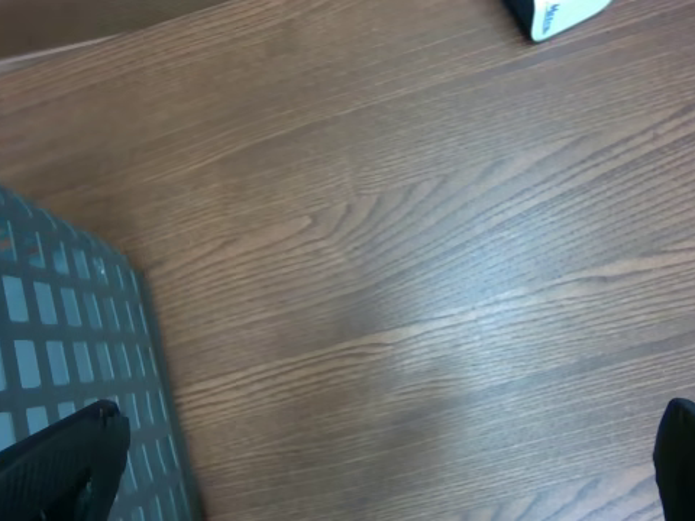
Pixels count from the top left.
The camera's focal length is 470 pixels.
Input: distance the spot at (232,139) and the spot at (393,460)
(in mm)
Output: Roughly 335 mm.
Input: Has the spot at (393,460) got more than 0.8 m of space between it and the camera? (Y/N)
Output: N.
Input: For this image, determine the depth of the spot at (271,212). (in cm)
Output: Roughly 45.1 cm.
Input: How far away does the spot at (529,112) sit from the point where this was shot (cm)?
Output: Roughly 42.8 cm.
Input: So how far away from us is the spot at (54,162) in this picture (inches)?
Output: Roughly 19.6 in.
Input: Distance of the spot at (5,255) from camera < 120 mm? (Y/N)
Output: N.
